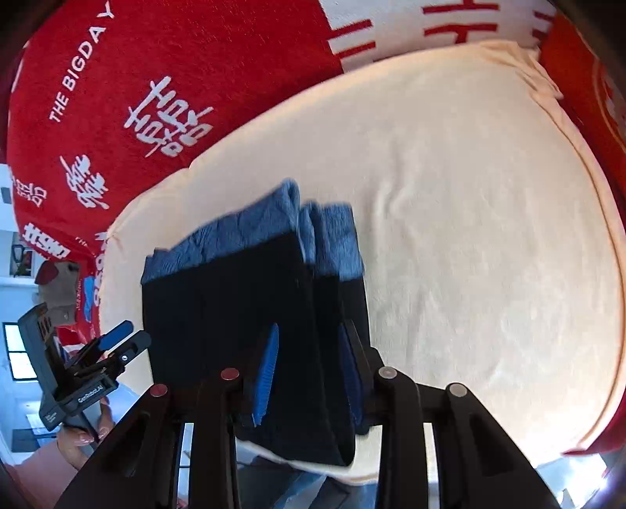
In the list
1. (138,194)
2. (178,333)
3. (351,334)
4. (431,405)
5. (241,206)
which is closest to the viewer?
(431,405)

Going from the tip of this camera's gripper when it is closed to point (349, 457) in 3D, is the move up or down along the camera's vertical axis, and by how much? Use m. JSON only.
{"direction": "down", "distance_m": 0.086}

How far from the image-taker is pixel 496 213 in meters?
0.15

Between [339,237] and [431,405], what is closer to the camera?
[431,405]

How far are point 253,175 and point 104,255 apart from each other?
68.9 cm

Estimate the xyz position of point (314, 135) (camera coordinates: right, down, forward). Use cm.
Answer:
(0.8, -15.2, 25.1)

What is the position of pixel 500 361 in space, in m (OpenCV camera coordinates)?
(0.149, 0.074, 0.132)

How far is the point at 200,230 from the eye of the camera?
202 mm

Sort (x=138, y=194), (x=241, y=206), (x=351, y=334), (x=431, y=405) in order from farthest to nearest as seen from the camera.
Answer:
(x=138, y=194), (x=241, y=206), (x=351, y=334), (x=431, y=405)

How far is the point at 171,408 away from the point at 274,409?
9.0 cm

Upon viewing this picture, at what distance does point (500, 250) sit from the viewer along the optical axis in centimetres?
14.3

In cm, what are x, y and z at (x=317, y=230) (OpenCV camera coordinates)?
(0.6, -2.3, 15.2)

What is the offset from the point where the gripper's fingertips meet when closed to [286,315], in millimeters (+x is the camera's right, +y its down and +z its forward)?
(-14, -7, 14)

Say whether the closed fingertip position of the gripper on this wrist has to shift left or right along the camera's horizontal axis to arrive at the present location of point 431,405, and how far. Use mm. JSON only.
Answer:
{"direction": "right", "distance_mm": 39}

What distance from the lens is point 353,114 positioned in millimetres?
229

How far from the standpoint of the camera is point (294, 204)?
0.483ft

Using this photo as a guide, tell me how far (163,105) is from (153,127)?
0.06 metres

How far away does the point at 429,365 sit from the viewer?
0.16 metres

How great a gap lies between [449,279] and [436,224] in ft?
0.15

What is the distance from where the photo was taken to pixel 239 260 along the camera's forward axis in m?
0.17

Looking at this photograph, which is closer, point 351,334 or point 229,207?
point 351,334

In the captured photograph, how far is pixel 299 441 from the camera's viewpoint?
12.3 cm

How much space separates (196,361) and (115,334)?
158mm

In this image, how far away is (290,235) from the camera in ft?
0.48

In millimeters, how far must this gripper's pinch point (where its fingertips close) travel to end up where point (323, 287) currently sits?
29

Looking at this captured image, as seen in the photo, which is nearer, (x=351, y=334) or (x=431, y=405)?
(x=431, y=405)

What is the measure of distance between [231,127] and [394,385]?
38.4 centimetres
